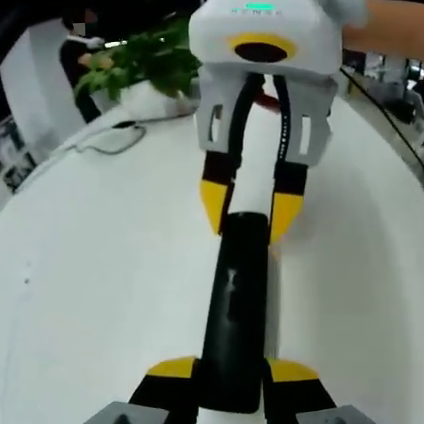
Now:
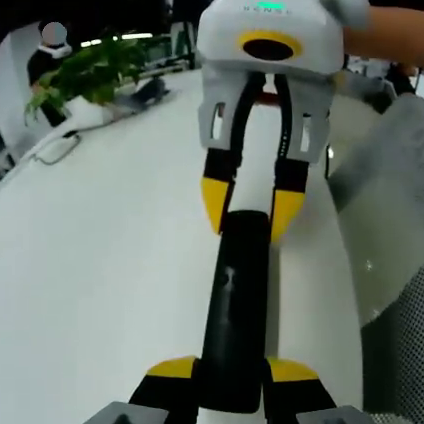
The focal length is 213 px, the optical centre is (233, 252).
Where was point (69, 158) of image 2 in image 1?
[140, 149]
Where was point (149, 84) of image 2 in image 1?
hidden
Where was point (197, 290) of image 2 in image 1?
[402, 306]
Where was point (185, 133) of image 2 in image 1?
hidden
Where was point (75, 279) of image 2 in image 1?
hidden
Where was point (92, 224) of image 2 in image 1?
hidden
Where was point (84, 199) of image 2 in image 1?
hidden
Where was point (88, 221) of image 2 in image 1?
hidden
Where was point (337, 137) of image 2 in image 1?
hidden
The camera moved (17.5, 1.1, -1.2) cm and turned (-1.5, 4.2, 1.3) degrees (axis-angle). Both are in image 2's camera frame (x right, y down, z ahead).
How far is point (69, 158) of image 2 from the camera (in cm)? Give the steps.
Match in image 1: (140, 149)
Lens distortion: too large to triangulate
Depth by eye ≈ 35.9 cm
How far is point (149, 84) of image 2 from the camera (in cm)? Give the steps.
Match in image 1: hidden, so can't triangulate
Depth by eye ≈ 45.3 cm
